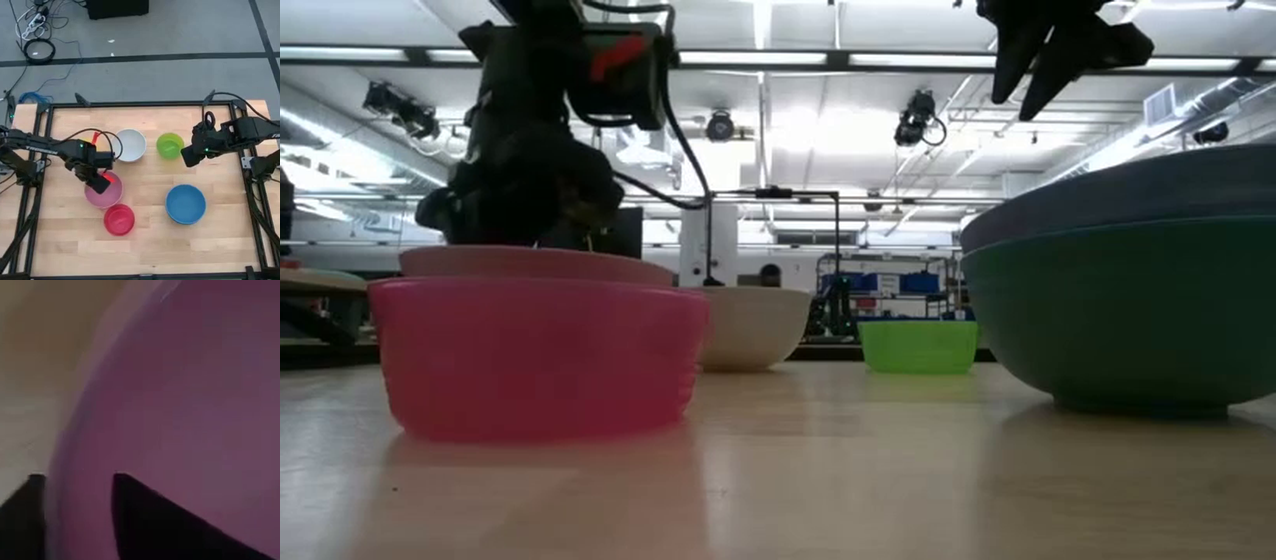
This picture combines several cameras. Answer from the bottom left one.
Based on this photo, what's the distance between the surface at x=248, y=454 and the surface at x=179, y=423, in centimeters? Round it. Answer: approx. 3 centimeters
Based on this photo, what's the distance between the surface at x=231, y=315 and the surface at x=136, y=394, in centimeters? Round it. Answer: approx. 4 centimeters
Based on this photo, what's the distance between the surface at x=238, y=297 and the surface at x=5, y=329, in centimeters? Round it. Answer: approx. 7 centimeters
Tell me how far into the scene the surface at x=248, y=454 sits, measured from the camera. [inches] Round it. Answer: approx. 6 inches
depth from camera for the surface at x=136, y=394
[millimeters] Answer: approx. 124 millimeters
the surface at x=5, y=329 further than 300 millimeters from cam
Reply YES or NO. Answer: NO
